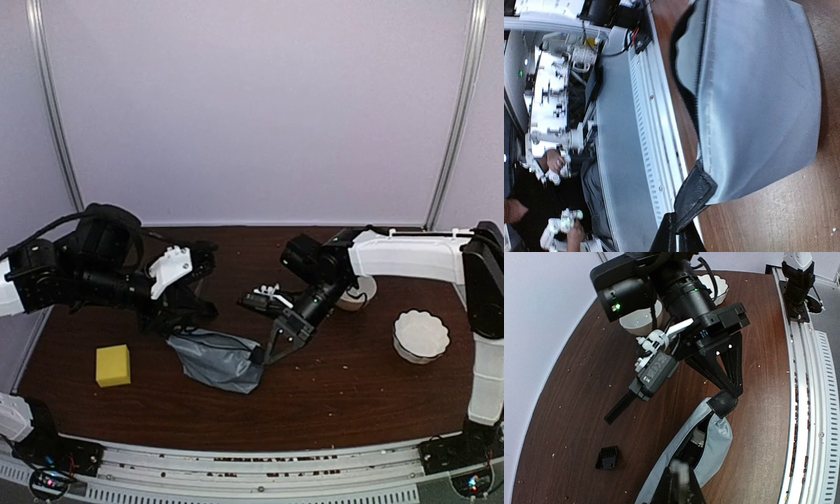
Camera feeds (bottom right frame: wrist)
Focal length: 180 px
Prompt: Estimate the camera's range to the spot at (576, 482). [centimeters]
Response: 32.4

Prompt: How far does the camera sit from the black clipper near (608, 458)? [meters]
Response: 0.328

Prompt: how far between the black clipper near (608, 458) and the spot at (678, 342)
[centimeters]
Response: 28.1

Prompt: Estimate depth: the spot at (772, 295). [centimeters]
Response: 44.8

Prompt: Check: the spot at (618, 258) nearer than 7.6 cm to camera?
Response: nope

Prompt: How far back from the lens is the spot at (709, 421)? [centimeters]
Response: 21.3

